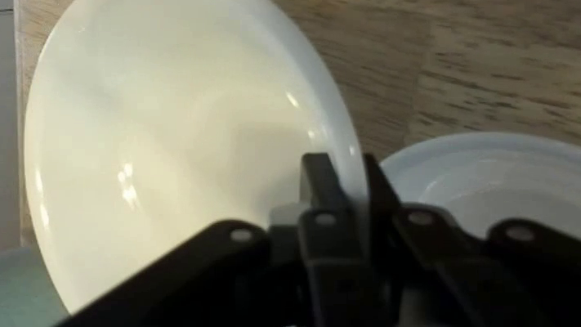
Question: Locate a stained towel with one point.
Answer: not in the image

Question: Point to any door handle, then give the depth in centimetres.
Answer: no door handle in view

